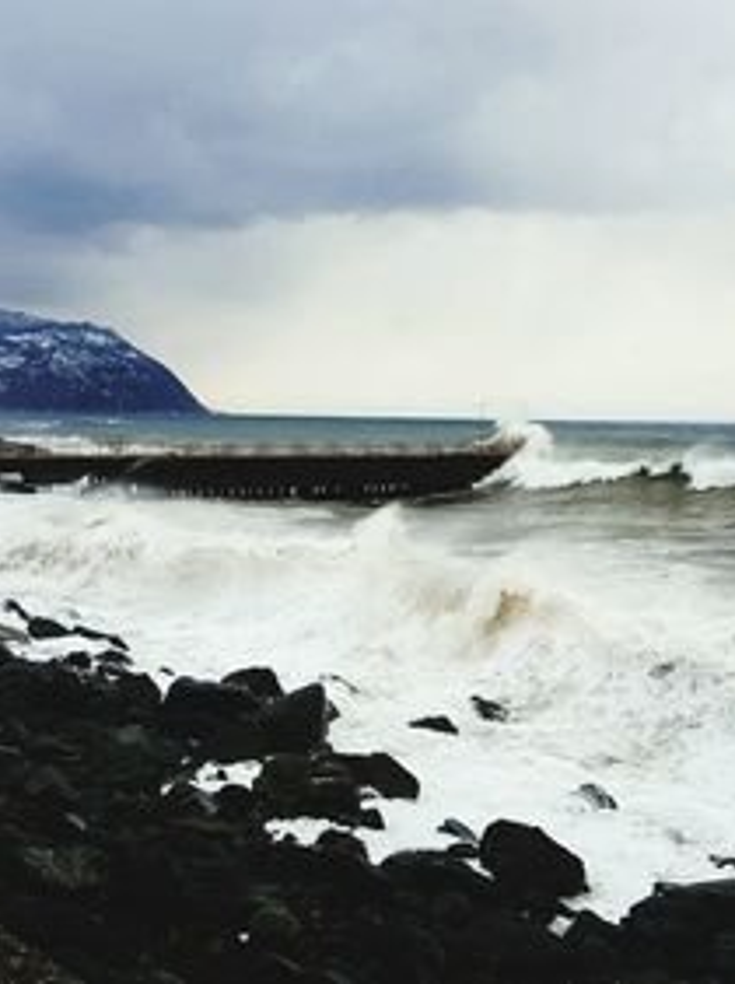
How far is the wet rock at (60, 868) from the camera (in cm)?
599.2
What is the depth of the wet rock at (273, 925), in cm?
585.5
